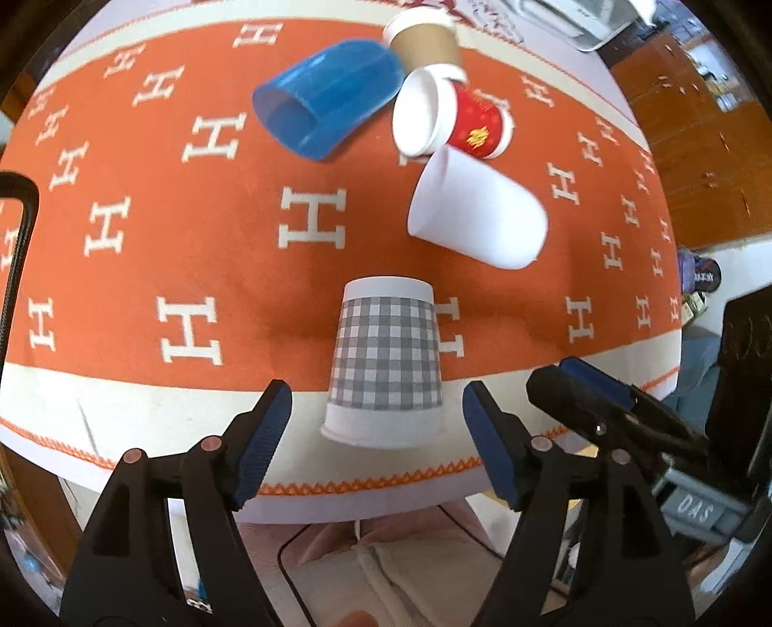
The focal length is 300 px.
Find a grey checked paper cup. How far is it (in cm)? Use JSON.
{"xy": [386, 366], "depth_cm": 14.5}
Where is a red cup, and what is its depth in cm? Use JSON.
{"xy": [453, 120], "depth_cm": 17.2}
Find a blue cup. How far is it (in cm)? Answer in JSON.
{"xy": [328, 97], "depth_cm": 15.3}
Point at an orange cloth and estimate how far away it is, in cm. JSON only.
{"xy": [192, 240], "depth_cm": 17.9}
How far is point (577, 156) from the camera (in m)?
0.29
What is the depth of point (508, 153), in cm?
25.5
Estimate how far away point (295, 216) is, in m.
0.20
